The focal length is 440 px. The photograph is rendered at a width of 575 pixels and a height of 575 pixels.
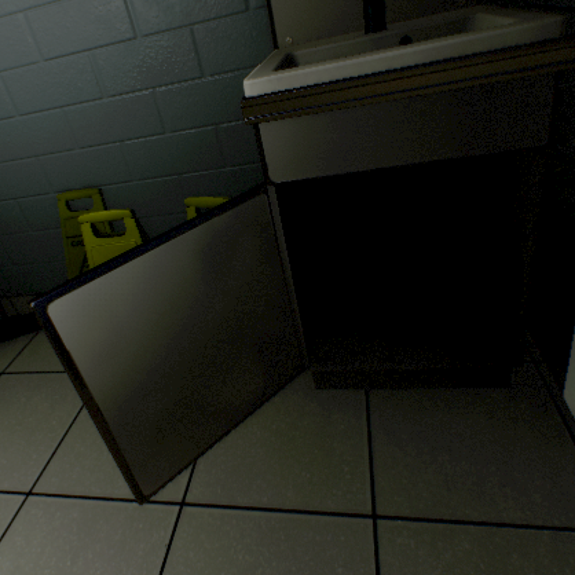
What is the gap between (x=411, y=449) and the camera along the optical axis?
1.27m

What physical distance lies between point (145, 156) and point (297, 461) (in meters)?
1.21

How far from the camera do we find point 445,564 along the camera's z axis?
41.0 inches

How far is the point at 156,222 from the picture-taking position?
1.82 m

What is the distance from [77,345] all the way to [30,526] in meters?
0.72

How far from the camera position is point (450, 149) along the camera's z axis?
3.13ft

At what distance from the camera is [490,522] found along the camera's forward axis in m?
1.10

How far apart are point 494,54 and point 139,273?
792 millimetres

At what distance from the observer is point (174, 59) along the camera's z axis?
56.4 inches

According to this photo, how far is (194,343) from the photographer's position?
1.07 m

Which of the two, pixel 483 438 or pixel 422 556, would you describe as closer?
pixel 422 556

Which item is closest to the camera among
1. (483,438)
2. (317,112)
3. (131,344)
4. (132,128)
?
(317,112)

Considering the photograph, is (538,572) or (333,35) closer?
(538,572)

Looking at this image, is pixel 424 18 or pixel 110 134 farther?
pixel 110 134

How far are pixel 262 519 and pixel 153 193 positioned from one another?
1228mm

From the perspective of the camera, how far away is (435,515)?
44.3 inches

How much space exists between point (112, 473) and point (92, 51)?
55.5 inches

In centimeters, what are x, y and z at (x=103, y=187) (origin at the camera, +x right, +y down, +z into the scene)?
(-78, -42, 175)

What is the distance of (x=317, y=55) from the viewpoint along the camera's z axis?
1.17 m

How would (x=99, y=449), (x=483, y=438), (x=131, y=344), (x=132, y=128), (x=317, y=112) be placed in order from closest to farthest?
(x=317, y=112) → (x=131, y=344) → (x=483, y=438) → (x=99, y=449) → (x=132, y=128)

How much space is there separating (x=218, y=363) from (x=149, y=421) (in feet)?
0.71

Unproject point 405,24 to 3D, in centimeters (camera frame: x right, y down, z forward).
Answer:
(32, -74, 121)

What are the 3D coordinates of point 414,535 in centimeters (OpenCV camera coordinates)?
(28, 56, 109)
